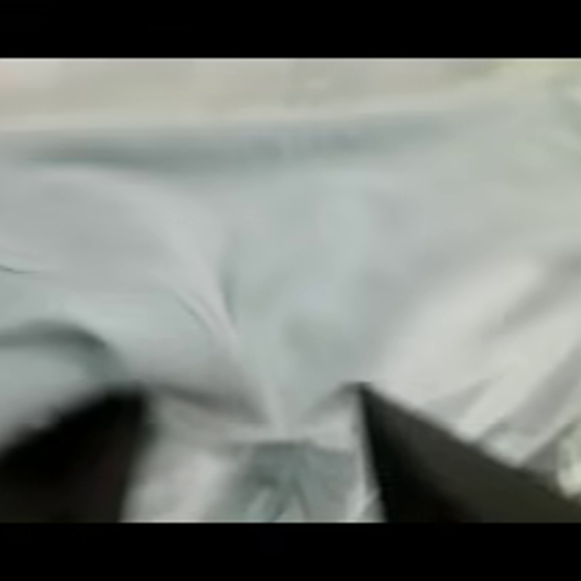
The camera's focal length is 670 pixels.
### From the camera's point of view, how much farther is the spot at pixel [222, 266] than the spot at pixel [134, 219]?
Approximately 3.1 cm

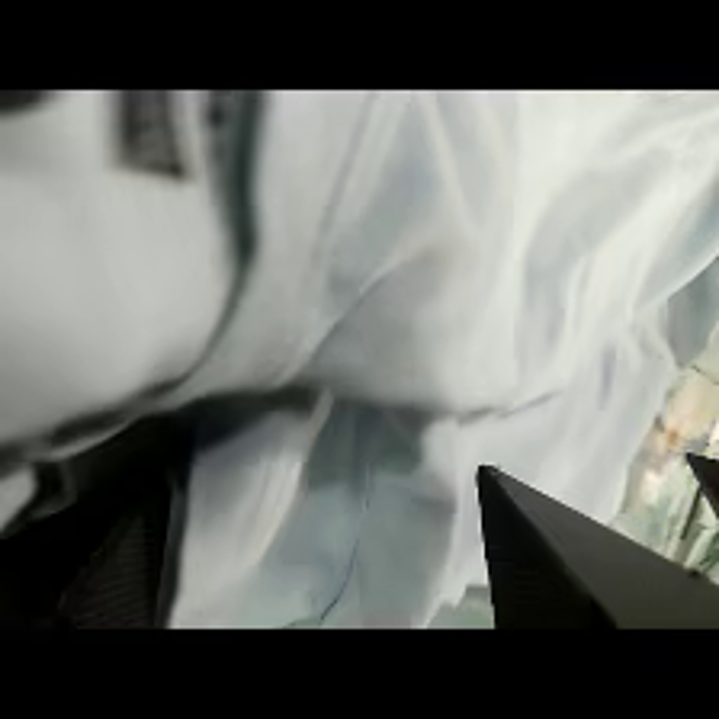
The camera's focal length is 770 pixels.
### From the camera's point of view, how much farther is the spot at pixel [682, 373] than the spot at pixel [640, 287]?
Approximately 17.0 cm

